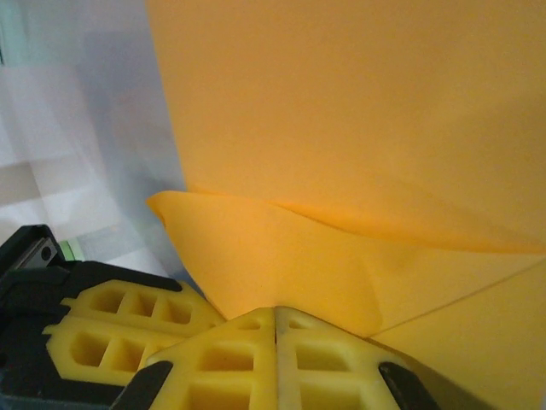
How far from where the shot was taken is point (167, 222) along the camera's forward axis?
0.434 feet

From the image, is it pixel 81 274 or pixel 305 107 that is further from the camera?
pixel 81 274

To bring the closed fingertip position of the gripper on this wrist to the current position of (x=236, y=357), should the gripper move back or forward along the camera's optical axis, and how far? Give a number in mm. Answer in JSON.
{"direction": "back", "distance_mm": 22}

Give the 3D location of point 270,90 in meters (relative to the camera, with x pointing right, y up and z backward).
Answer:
(0.000, 0.025, -0.072)

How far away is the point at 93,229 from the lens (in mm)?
292

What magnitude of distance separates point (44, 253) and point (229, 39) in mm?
127

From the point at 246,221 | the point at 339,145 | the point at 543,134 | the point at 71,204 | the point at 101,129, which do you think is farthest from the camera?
the point at 71,204

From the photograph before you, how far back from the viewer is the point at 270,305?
9.6 cm

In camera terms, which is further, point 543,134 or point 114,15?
point 114,15

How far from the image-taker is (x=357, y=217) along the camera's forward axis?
0.066 m

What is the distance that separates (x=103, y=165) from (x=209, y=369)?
0.170m

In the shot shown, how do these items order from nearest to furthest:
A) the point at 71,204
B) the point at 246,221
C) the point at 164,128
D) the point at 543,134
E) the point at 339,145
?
the point at 543,134 → the point at 339,145 → the point at 246,221 → the point at 164,128 → the point at 71,204

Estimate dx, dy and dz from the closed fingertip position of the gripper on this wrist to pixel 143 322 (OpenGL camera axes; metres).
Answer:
(-0.045, -0.006, -0.019)

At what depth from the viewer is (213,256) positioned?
0.113m

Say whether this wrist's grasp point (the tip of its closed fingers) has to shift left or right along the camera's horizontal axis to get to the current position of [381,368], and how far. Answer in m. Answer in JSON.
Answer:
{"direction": "right", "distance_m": 0.019}

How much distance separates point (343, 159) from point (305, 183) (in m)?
0.013

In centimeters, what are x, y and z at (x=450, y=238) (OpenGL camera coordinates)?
(2.9, -0.5, -5.3)

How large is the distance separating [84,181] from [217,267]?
200 mm

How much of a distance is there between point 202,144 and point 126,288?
2.46 inches

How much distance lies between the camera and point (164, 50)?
10.3 cm

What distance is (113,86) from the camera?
151mm

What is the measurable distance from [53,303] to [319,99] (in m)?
0.107

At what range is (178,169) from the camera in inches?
4.80

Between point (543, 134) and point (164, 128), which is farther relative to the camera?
point (164, 128)

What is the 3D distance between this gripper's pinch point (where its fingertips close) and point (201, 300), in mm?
45

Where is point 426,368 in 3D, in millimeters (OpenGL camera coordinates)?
(29, -30, -62)

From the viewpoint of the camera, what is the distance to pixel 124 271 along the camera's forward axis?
0.130 metres
